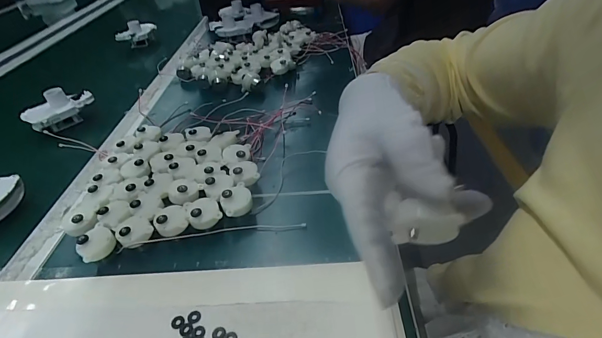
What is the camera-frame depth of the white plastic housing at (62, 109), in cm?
55.1
